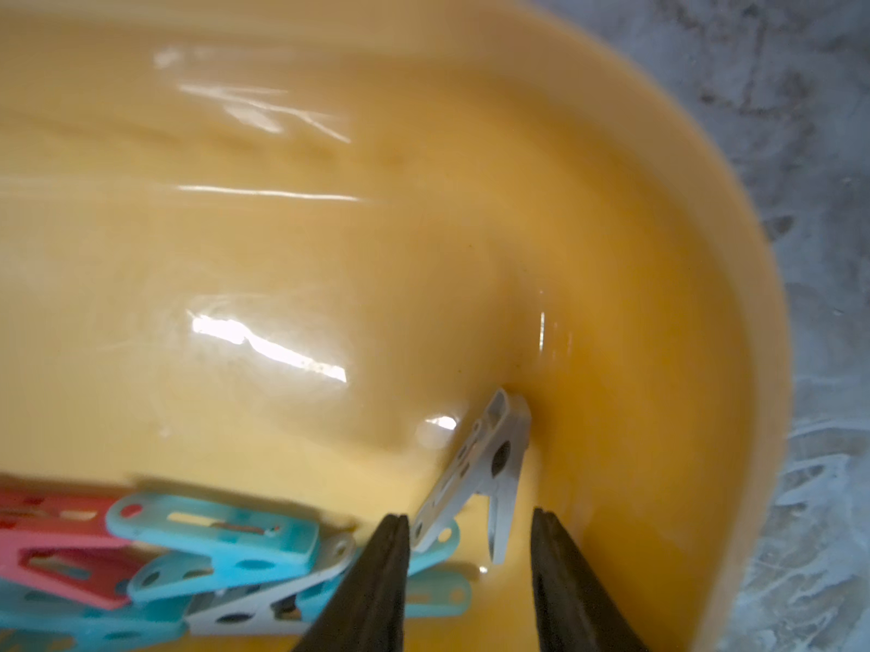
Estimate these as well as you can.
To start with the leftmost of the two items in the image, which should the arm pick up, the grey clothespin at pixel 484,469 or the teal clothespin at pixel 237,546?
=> the teal clothespin
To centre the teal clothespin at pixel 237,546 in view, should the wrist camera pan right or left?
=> left
